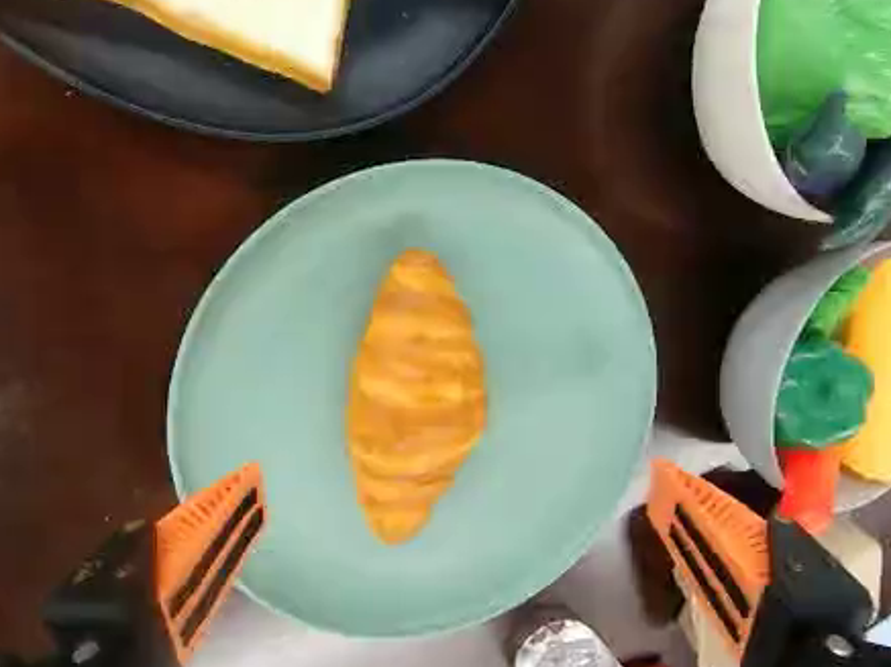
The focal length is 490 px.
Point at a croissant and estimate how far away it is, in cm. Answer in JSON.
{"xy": [414, 394], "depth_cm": 21.7}
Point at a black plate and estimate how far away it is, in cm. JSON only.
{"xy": [245, 111], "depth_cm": 20.0}
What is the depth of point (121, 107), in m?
0.18
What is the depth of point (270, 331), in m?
0.23
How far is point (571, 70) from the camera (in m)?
0.25
